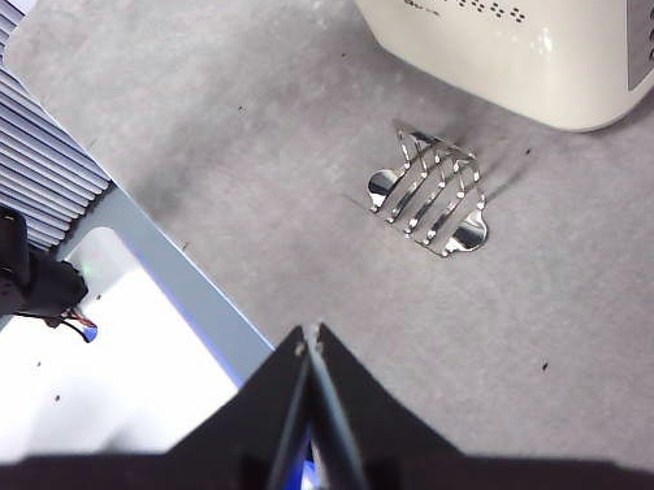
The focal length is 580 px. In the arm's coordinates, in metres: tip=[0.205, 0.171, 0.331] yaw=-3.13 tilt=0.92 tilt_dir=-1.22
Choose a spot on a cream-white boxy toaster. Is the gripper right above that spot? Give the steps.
Cream-white boxy toaster: at (555, 18)
Where the gripper would land: (499, 481)
Offset right in the image ≈ 0.079 m
Offset up in the image ≈ 0.221 m
Image right, in the arm's axes = (cos(yaw), sin(yaw)) = (cos(-3.13), sin(-3.13)) = (-1.000, -0.012)
Image up, in the arm's axes = (-sin(yaw), cos(yaw)) = (0.012, -1.000)
Move = offset right * image right + offset up * image up = 0.079 * (-1.000, -0.012) + 0.221 * (0.012, -1.000) = (-0.076, -0.222) m
New position = tip + move = (0.205, 0.171) + (-0.076, -0.222) = (0.129, -0.051) m
Distance to move = sqrt((-0.076)^2 + (-0.222)^2) = 0.235 m
Lined up (within 0.02 m)? 0.235 >= 0.02, so no
